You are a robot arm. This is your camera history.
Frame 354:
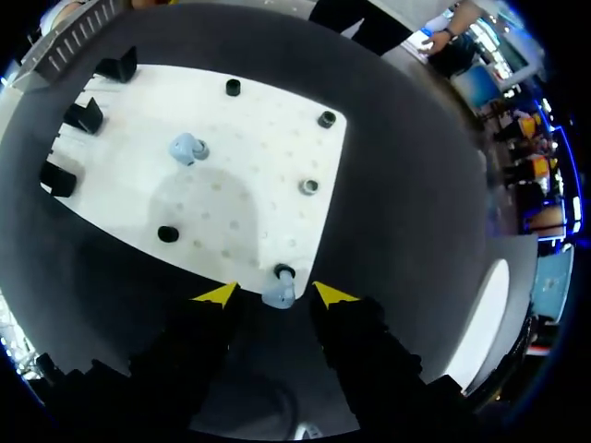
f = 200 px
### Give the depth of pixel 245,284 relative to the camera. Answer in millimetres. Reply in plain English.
Pixel 245,284 sits 123 millimetres from the camera.

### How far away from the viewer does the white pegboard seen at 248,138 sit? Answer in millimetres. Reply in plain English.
Relative to the camera, the white pegboard seen at 248,138 sits at a depth of 131 millimetres.

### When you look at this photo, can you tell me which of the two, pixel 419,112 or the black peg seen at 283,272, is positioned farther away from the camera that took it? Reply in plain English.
Of pixel 419,112 and the black peg seen at 283,272, the more remote from the camera is pixel 419,112.

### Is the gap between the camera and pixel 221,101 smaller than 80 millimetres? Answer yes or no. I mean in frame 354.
no

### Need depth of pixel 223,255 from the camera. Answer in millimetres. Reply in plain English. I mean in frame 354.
Pixel 223,255 lies at roughly 122 millimetres from the camera.

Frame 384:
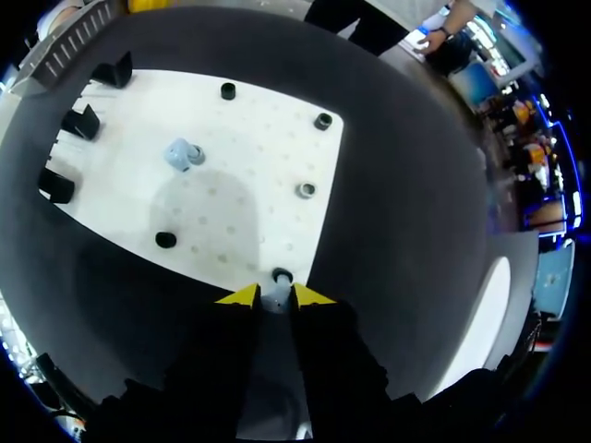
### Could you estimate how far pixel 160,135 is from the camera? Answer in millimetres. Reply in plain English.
Along the camera's viewing axis, pixel 160,135 is 119 millimetres out.

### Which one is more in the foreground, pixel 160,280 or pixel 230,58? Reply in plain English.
Depth-wise, of pixel 160,280 and pixel 230,58, the nearer is pixel 160,280.

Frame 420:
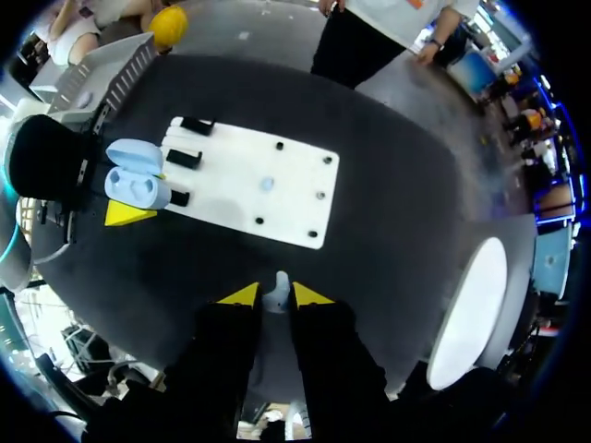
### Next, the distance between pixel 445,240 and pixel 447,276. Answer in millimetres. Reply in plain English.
From pixel 445,240 to pixel 447,276 it is 87 millimetres.

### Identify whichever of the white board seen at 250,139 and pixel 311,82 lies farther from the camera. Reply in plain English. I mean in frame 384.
Out of the white board seen at 250,139 and pixel 311,82, the one further from the camera is pixel 311,82.

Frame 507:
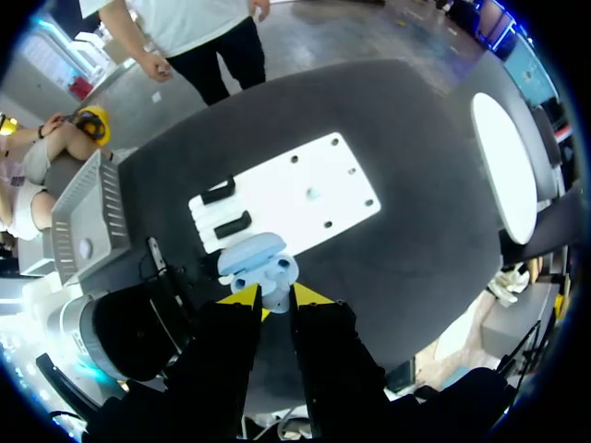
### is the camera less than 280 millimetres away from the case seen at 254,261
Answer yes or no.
yes

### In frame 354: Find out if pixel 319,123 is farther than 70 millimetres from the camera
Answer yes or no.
yes

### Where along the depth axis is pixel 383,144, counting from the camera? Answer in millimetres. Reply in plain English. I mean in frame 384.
Pixel 383,144 has a depth from the camera of 162 millimetres.

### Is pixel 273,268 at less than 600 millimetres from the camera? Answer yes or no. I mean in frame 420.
yes

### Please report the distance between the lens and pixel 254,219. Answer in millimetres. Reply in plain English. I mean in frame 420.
The scene depth at pixel 254,219 is 279 millimetres.

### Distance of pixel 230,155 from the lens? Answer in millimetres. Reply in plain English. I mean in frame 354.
Along the camera's viewing axis, pixel 230,155 is 128 millimetres out.

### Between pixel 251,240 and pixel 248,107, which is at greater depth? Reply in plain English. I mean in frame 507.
In terms of distance to the camera, between pixel 251,240 and pixel 248,107 the larger belongs to pixel 248,107.

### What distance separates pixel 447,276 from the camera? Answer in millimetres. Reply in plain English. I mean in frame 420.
Looking through the camera, pixel 447,276 is about 317 millimetres away.

